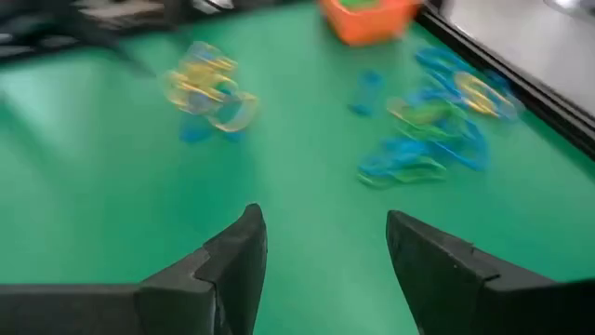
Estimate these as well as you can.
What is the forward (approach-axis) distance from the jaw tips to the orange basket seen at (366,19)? About 368 mm, forward only.
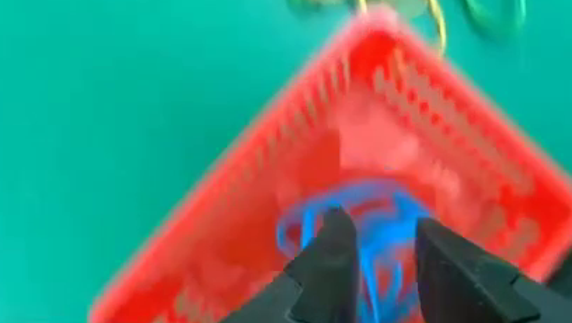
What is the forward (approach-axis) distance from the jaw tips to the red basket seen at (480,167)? About 93 mm, forward only.
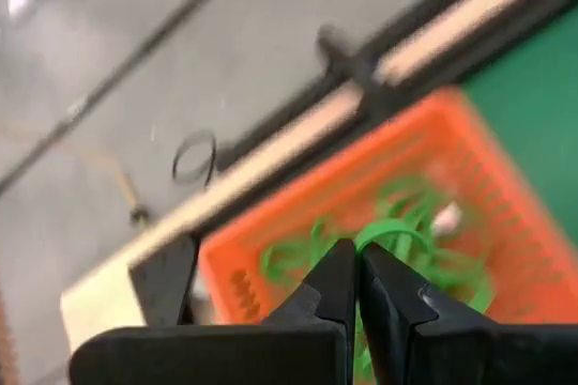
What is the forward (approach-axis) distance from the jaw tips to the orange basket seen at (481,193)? About 67 mm, forward only.
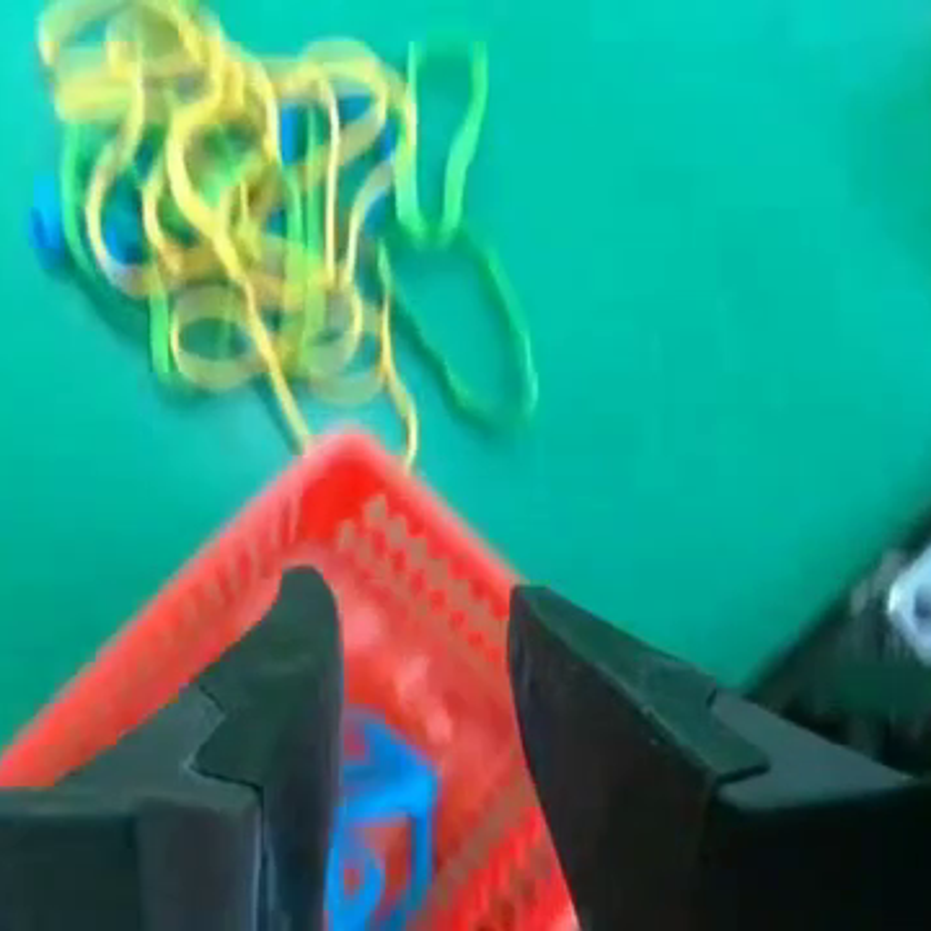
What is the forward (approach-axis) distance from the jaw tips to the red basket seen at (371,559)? About 109 mm, forward only.
